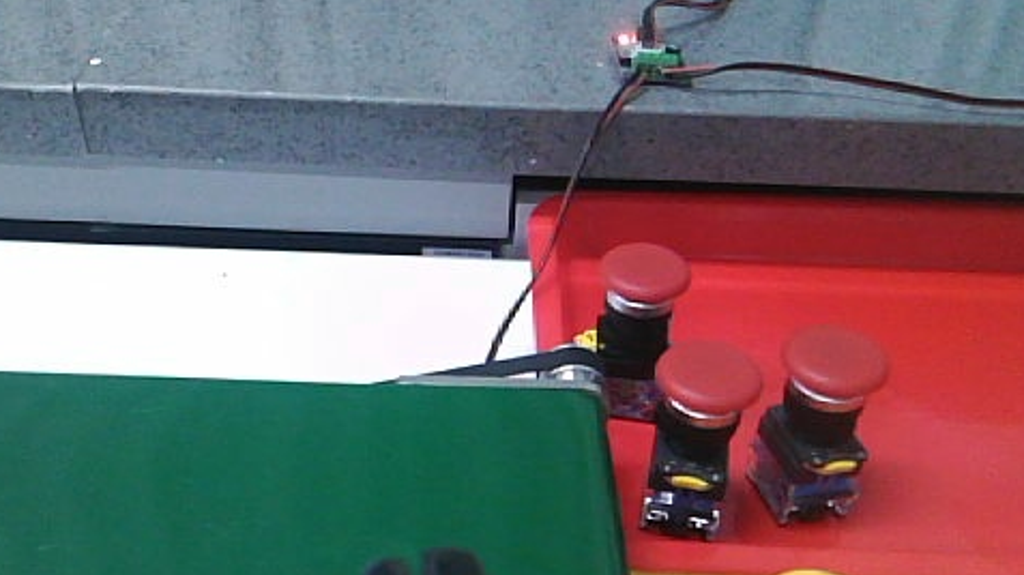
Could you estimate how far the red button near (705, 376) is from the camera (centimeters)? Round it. 39 centimeters.
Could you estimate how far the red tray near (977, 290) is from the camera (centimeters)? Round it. 55 centimeters.
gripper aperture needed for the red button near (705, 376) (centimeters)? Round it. 4 centimeters.
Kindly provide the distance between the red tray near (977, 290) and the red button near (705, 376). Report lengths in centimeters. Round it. 25 centimeters.
